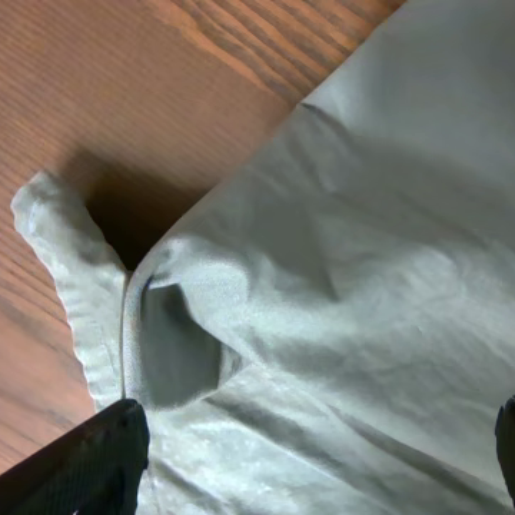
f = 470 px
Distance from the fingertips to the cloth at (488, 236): 176 millimeters.
